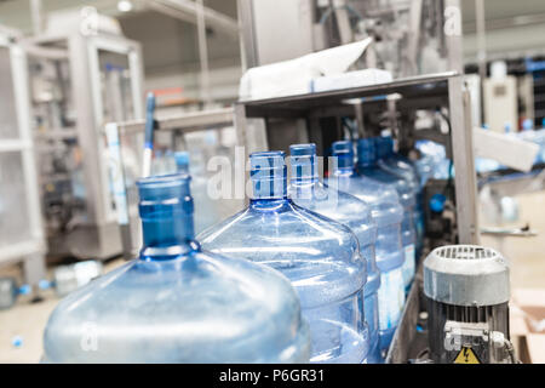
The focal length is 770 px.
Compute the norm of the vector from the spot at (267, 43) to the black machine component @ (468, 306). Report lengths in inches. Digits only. 30.3
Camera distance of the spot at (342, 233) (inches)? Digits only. 45.2
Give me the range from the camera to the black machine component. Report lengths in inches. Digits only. 47.2
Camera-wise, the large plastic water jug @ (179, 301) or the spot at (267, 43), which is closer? large plastic water jug @ (179, 301)
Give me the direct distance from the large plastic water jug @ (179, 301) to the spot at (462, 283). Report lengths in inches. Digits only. 21.7
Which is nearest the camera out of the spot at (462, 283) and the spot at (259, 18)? spot at (462, 283)
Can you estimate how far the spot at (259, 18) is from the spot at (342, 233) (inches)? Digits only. 27.8
